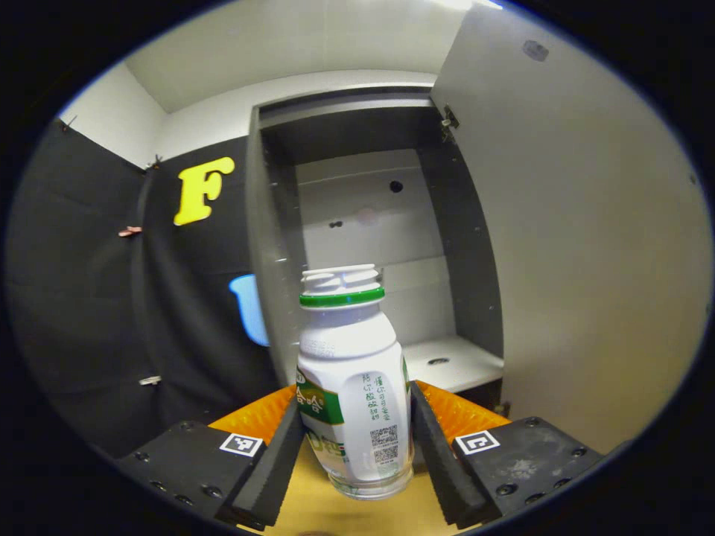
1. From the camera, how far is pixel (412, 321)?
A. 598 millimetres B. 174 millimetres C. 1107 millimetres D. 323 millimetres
A. 598 millimetres
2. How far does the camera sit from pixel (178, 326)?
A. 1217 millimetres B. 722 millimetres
B. 722 millimetres
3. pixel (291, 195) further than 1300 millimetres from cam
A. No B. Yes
A. No
